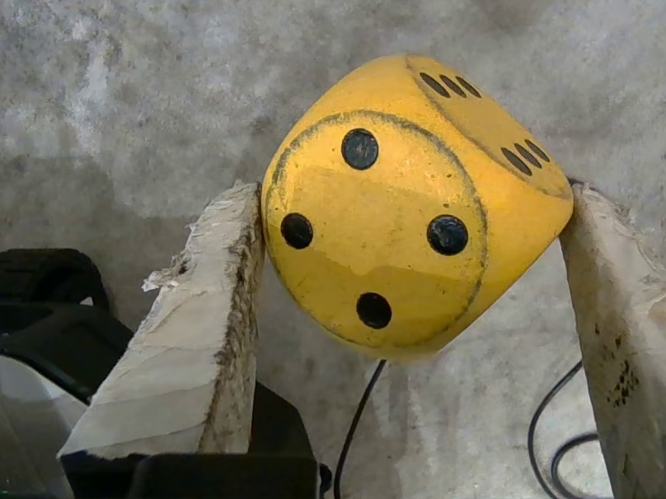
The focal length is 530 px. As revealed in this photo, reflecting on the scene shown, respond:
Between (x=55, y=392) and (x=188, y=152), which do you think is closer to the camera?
(x=55, y=392)

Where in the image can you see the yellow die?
(408,206)

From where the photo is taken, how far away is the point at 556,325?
0.521m

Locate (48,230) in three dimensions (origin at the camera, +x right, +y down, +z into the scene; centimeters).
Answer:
(-29.0, -2.0, 56.1)

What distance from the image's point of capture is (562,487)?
57.3 centimetres

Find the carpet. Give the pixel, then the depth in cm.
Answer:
(46,59), 51.7 cm

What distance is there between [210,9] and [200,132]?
113 mm

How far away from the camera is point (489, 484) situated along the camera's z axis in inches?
23.13

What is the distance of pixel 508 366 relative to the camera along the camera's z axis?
53.8 centimetres

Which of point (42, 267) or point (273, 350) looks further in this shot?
point (273, 350)

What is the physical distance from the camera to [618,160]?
47.4 centimetres

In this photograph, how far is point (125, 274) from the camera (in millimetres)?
564

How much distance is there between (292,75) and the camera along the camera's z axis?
49.2cm

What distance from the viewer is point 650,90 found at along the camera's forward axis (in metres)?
0.456

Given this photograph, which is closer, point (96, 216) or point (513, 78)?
point (513, 78)

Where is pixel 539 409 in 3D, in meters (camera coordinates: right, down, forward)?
(0.219, 0.169, 0.550)

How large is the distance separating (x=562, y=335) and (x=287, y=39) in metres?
0.394

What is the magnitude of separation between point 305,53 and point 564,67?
0.236 m

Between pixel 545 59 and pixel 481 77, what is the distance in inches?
2.30
